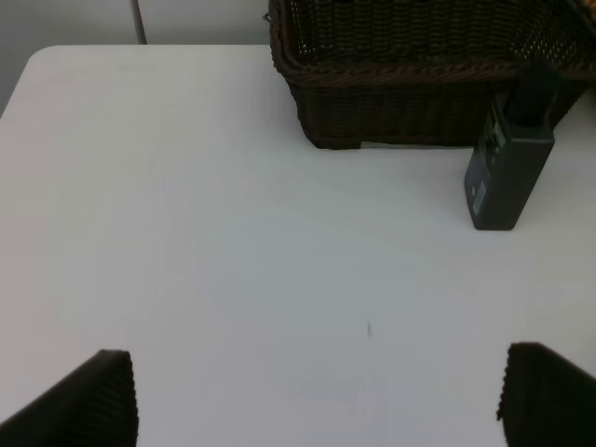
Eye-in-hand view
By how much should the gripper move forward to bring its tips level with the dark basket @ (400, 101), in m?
0.384 metres
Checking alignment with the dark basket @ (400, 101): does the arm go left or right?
right
